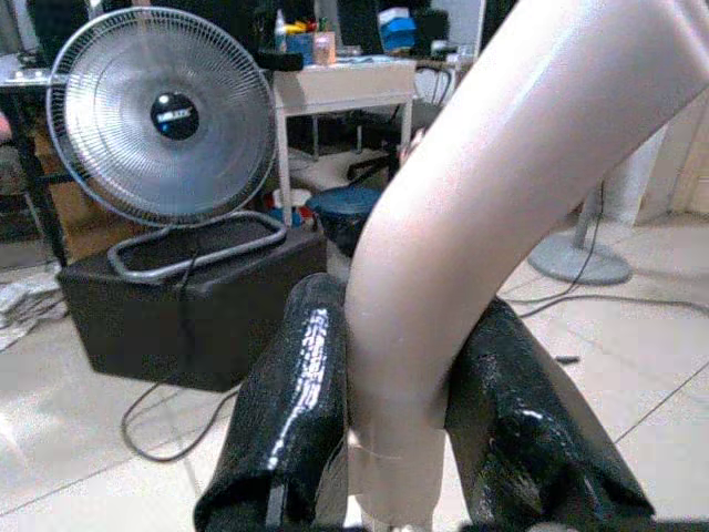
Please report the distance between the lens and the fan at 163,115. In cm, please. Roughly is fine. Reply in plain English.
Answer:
Its depth is about 85 centimeters.
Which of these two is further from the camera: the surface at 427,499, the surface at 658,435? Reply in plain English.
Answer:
The surface at 658,435.
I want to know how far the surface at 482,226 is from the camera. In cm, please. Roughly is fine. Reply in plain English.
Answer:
Somewhere near 6 centimeters.
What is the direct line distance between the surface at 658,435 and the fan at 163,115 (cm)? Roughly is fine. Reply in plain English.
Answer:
~119 centimeters
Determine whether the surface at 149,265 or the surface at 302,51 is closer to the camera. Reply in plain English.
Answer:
That's the surface at 149,265.
